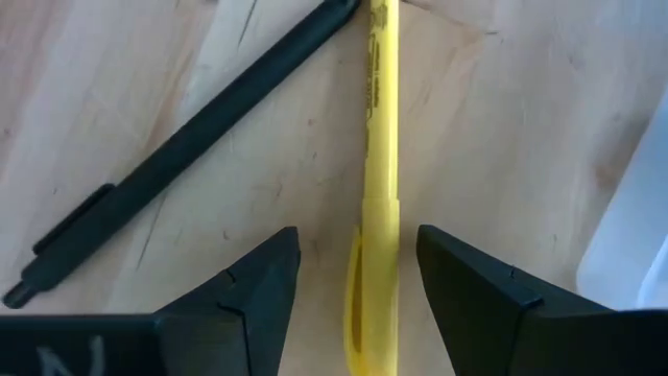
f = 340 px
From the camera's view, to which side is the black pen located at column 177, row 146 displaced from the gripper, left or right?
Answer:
Left
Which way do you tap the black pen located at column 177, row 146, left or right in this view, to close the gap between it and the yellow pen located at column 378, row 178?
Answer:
Right
